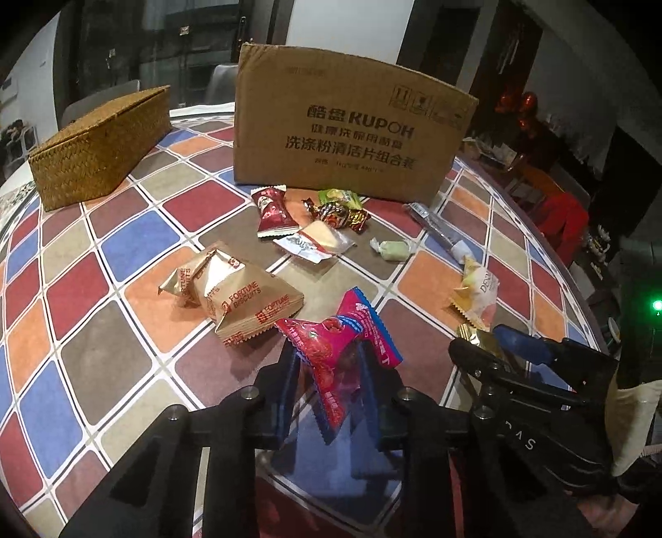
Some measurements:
> Let me know the depth of the point at (x=247, y=137). In centimetres, please. Number only.
20.4
> Distance of the point at (x=348, y=246) from the lens, in centimetres? Number only.
21.2
> Find the depth of the point at (x=506, y=244). In centimetres, please. Number only.
28.9
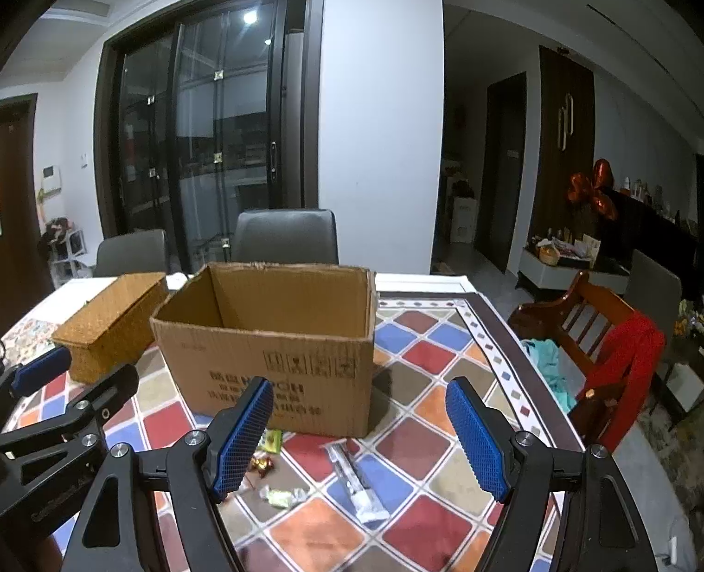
> Let me know the depth of the point at (x=459, y=189). In centimetres, please. Number only.
334.4
> Distance of the point at (x=406, y=62) from the lens, in centimetres? Number only.
105.6
> Find the depth of the point at (x=548, y=368). In centimetres, please. Number only.
58.0
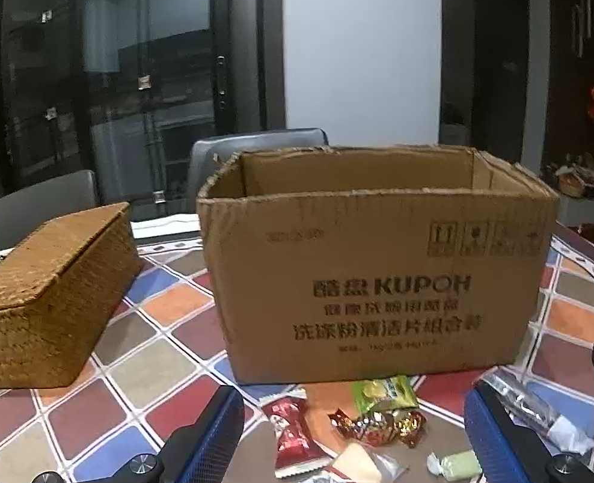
> Let me know the depth of the point at (x=62, y=206). In centimetres, please. Number only.
78.0
> Distance of the point at (x=214, y=254) from the lens, in centimetres? Number only.
22.5
> Find the depth of the point at (x=163, y=215). In centimetres, please. Number only.
162.6
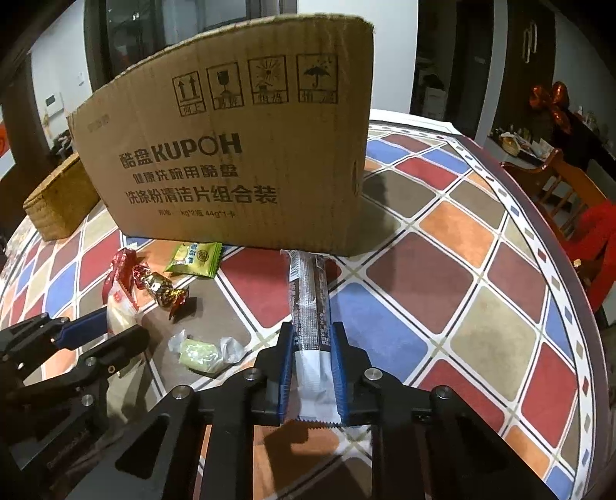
> Let me know the depth of the point at (x=492, y=379). In centimetres, please. Number only.
10.6
> Distance of the point at (x=449, y=291) from the lens, in centimetres? Number only.
15.1
> Find the depth of the point at (x=418, y=96). In centimetres, please. Number only.
235.2
